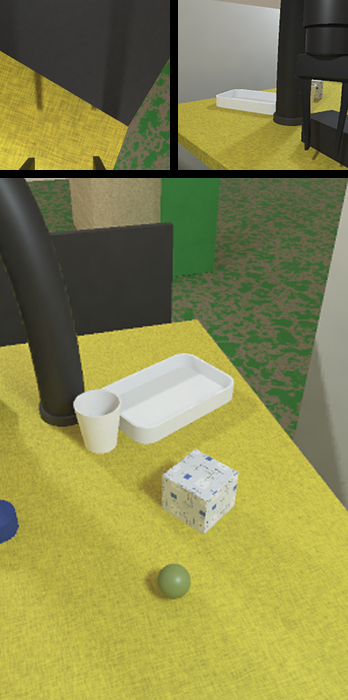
(1) What's the depth to the box at (x=84, y=42)? A rough figure will do.
Solution: ~122 mm
(2) Say which is more distant from the camera: the spot at pixel (x=36, y=100) or the spot at pixel (x=142, y=139).
Solution: the spot at pixel (x=142, y=139)
(3) What's the z-distance of the spot at pixel (x=46, y=121) from the camera? A rough figure will do.
Solution: ~183 mm
(4) The spot at pixel (x=46, y=134) is less than 150 mm from camera, true? True or false?
Solution: false
(5) Estimate the distance that separates the spot at pixel (x=48, y=145) and the box at (x=84, y=42). A rough figure will do.
Solution: ~108 mm
(6) How far away from the viewer does the spot at pixel (x=65, y=165) sit? A rough figure will do.
Solution: ~185 mm
